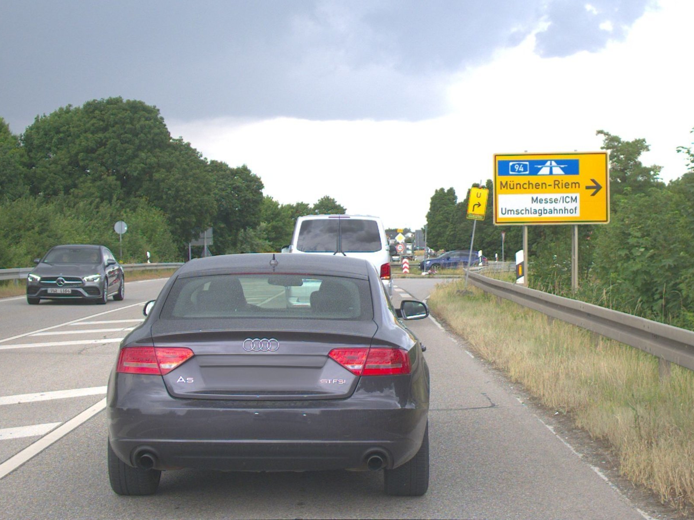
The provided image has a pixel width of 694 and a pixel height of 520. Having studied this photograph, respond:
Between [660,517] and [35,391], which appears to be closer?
[660,517]

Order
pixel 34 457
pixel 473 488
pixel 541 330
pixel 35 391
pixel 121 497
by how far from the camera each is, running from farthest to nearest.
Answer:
pixel 541 330
pixel 35 391
pixel 34 457
pixel 473 488
pixel 121 497

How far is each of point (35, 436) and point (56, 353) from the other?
27.1 feet

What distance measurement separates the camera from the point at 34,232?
56.0 metres

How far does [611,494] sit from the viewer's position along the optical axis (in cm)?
871

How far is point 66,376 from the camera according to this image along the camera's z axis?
52.7ft

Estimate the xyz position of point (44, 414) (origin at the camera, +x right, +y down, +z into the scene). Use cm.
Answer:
(-259, 131, 1272)

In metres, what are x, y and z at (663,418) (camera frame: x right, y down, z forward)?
(2.15, 1.07, 10.07)

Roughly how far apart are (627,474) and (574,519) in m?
1.50

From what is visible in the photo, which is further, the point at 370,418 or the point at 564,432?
the point at 564,432

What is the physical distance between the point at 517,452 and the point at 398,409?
3136 mm

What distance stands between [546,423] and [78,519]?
17.2 ft

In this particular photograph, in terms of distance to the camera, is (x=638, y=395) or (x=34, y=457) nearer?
(x=34, y=457)

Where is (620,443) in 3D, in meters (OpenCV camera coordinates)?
(1.92, 1.28, 10.45)

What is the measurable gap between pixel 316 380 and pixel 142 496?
4.19ft

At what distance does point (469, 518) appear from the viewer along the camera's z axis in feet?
26.1

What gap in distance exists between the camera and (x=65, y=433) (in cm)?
1140

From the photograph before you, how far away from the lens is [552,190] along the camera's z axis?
102 ft

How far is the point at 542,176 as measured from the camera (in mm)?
30949

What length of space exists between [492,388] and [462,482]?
5915 mm

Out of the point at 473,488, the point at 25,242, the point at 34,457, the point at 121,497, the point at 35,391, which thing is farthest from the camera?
the point at 25,242

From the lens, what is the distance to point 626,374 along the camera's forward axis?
1376 cm

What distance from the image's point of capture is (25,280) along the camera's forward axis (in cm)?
4418
